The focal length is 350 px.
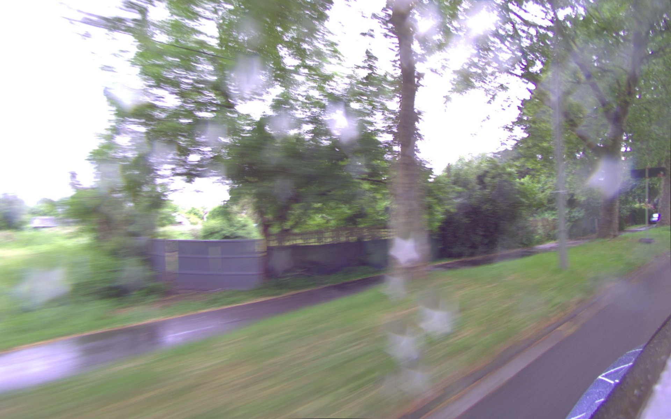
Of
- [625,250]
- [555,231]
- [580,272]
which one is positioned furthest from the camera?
[555,231]

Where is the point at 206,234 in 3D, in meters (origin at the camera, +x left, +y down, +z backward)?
(11.36, 2.51, -31.54)

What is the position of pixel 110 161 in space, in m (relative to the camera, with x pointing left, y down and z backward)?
(7.72, -1.48, -12.15)

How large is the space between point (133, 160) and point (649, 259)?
593 inches

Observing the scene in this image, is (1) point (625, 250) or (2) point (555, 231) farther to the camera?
(2) point (555, 231)

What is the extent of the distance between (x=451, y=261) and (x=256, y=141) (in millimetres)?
10939

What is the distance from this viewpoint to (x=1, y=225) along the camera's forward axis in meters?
28.0

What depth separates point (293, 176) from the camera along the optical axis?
11.0m

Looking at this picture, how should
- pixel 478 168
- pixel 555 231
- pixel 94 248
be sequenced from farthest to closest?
pixel 555 231, pixel 478 168, pixel 94 248

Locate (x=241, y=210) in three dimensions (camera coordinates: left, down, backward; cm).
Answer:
(289, 16, -1118)

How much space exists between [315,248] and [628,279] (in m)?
9.34

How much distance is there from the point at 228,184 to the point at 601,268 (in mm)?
9698

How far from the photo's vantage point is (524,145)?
17079 mm

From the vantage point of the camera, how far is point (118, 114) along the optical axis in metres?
11.1

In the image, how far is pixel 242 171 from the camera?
11.6 m

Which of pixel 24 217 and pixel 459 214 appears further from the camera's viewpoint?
pixel 24 217

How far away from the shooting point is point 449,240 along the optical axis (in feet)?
61.8

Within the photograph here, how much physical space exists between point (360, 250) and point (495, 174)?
8.71 meters

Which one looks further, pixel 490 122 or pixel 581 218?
pixel 581 218

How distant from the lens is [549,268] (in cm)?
731

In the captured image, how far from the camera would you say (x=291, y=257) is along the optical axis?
512 inches

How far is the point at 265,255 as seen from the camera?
493 inches

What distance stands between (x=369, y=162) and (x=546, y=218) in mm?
20008
